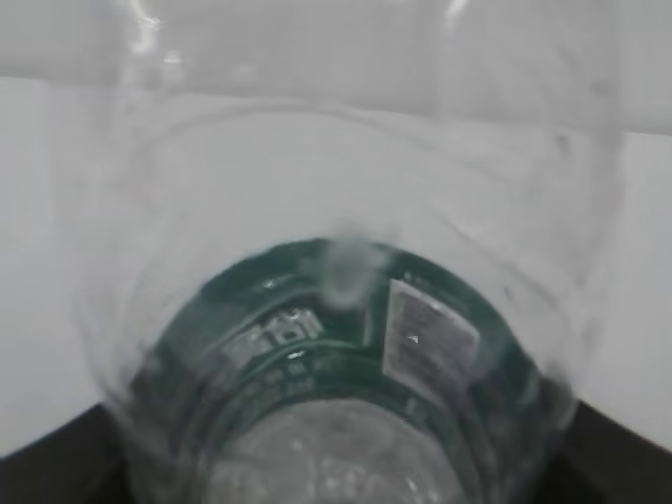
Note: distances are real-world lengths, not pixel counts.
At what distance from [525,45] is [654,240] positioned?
0.16 meters

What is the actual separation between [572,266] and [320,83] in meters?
0.22

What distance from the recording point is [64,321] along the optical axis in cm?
18.9

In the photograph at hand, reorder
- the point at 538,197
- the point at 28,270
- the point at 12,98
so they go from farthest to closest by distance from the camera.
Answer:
the point at 12,98, the point at 538,197, the point at 28,270

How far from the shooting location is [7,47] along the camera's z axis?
0.37 meters

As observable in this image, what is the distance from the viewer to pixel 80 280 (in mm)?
208

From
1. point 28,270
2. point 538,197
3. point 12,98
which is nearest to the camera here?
point 28,270

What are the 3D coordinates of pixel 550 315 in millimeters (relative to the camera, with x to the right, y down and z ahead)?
(84, 33, 206)

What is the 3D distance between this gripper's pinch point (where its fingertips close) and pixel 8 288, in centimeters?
14.9

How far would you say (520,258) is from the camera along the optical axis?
0.23m

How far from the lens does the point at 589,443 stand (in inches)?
2.82

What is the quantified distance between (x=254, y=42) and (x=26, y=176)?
0.17 meters

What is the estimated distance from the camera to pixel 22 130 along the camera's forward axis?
0.30m

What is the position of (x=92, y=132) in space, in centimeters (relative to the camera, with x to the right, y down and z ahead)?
(-14.6, -5.9, 30.8)

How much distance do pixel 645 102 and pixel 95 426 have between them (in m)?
0.40

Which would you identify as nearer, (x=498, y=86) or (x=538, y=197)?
(x=538, y=197)

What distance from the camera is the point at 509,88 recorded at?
36.3 cm

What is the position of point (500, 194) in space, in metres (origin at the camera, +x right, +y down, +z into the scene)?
(0.086, -0.020, 0.276)

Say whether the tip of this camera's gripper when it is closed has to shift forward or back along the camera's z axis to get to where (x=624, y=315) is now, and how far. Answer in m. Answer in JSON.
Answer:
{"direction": "forward", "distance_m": 0.087}

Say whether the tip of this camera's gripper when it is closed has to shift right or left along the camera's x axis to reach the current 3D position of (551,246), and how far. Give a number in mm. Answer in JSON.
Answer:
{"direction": "right", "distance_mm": 101}

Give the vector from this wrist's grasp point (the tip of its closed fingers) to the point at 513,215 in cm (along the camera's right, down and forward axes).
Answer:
(9.0, -3.4, 14.0)

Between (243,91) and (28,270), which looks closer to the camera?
(28,270)

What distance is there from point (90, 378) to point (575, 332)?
6.90 inches

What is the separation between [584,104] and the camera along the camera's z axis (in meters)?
0.37

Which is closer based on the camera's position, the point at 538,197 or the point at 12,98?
the point at 538,197

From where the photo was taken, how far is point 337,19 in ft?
1.13
